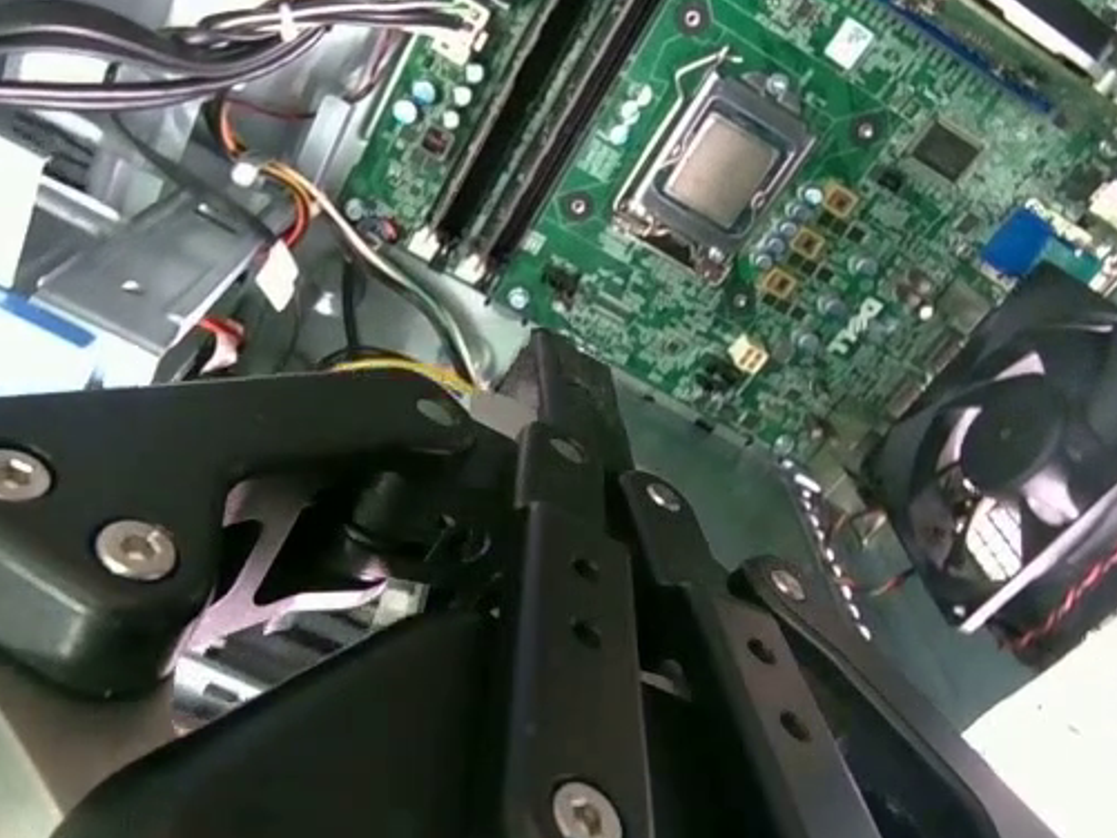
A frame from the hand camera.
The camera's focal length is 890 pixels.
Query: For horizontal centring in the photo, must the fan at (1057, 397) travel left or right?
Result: left
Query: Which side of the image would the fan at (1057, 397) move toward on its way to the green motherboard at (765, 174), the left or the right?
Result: left
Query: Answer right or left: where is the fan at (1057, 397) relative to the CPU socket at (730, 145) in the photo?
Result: right
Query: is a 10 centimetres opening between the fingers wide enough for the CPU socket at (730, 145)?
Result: yes
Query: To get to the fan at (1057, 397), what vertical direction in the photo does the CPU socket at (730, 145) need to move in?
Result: down
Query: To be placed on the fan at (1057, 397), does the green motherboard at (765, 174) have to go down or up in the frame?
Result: down
